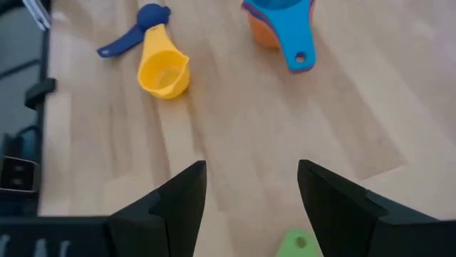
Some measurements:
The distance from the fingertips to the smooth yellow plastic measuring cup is 25.2cm.
